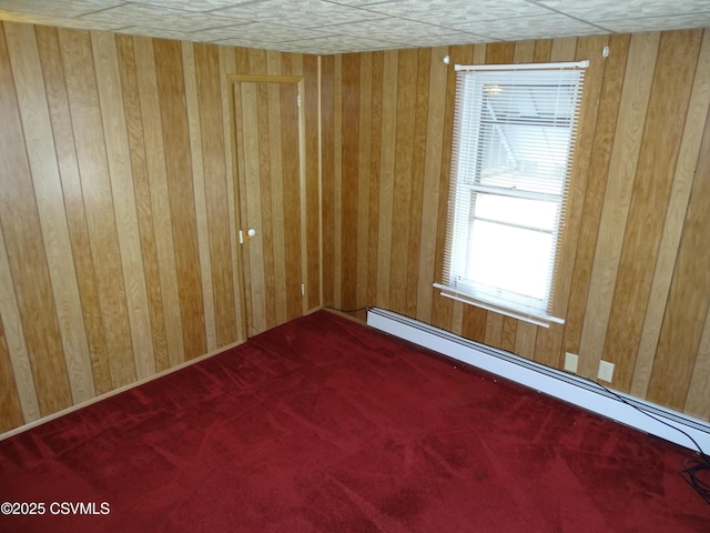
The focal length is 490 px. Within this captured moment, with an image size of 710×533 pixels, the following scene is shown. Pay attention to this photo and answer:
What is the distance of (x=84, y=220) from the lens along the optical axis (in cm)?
302

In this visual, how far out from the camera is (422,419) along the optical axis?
3.16 m

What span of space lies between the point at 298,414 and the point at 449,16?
2428 millimetres

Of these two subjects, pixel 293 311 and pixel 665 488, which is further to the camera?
pixel 293 311

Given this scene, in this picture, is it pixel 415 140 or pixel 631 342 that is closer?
pixel 631 342

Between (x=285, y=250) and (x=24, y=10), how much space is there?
249cm

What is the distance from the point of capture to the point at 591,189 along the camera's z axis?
300cm

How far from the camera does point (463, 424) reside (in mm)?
3109

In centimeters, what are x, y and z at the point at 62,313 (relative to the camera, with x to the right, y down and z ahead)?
(-179, 29, 303)

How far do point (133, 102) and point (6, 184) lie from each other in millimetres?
870

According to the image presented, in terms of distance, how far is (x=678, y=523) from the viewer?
2396mm

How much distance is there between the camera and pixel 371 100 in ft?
12.9

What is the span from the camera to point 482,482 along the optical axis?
2643 millimetres

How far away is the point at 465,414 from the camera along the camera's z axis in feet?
10.5

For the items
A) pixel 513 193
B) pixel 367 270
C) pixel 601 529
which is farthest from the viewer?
pixel 367 270

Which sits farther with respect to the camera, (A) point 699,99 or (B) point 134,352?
(B) point 134,352

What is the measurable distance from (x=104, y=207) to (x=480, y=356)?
278cm

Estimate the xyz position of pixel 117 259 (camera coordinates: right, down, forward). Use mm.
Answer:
(-1546, -47, 3211)

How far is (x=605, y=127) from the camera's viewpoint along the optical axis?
9.44ft

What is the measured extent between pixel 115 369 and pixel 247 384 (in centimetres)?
89

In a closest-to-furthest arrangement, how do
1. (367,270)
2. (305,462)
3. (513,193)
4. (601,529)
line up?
(601,529) < (305,462) < (513,193) < (367,270)

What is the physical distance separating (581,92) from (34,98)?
3077 millimetres

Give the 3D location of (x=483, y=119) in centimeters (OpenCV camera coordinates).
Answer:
(87, -100, 335)
